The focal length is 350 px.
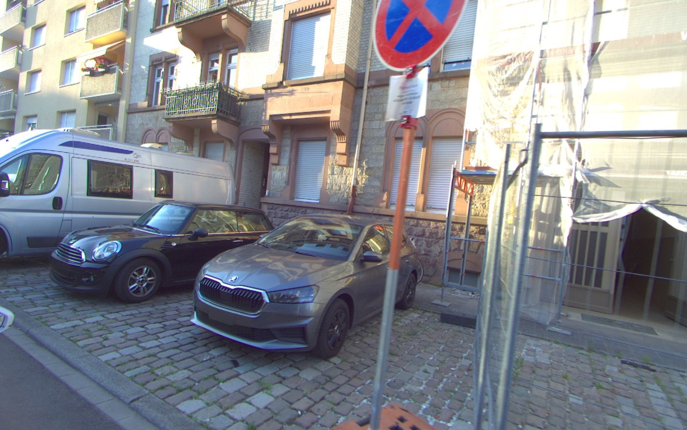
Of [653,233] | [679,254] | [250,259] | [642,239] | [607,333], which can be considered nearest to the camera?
[250,259]

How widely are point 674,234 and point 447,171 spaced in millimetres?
5679

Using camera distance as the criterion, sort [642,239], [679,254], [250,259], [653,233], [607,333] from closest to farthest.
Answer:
[250,259]
[607,333]
[679,254]
[653,233]
[642,239]

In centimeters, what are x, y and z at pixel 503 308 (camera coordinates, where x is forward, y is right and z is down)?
(676, 303, 154)

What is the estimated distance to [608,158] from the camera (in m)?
6.96

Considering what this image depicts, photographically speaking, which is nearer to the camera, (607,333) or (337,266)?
(337,266)

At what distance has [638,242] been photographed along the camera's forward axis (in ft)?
41.1

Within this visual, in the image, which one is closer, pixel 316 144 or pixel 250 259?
pixel 250 259

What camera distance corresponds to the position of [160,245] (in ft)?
16.3

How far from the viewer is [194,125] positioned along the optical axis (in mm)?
12843

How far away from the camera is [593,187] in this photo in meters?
5.34

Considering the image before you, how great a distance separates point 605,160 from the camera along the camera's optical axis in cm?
704

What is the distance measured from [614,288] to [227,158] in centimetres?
1158

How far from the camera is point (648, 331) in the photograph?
6.12m

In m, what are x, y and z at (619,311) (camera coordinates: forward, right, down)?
(7.78, 6.06, 1.85)

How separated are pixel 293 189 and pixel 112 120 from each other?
14.2 meters

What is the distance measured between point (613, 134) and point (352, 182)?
8117 millimetres

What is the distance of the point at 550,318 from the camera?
19.9ft

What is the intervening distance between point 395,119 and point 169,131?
43.6 feet

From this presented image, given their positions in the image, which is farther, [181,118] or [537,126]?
[181,118]

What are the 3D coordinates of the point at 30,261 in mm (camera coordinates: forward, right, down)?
(6735, -6005, 676)

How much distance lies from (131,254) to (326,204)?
19.6 feet

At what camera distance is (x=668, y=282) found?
27.8 ft
